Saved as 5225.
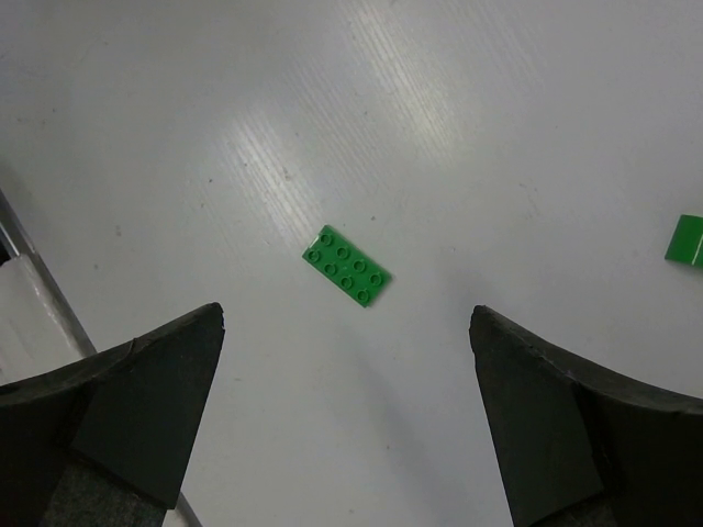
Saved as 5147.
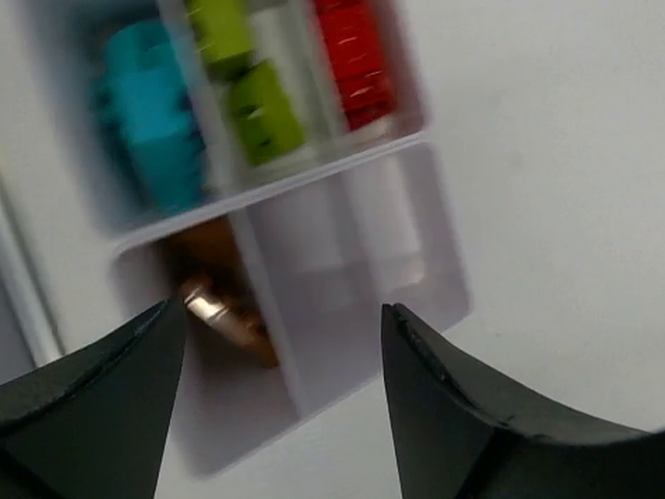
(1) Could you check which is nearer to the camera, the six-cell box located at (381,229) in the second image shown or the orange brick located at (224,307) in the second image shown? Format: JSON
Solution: {"value": "orange brick"}
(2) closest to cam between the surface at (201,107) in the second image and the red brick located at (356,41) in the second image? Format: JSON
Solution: {"value": "surface at (201,107) in the second image"}
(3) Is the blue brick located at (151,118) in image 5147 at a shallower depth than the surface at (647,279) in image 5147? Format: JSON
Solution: {"value": true}
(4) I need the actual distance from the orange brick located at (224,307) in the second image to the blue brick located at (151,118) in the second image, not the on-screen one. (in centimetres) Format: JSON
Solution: {"value_cm": 10.6}
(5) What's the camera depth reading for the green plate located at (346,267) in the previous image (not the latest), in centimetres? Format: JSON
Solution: {"value_cm": 32.9}
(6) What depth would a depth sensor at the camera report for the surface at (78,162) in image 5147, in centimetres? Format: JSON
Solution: {"value_cm": 18.1}
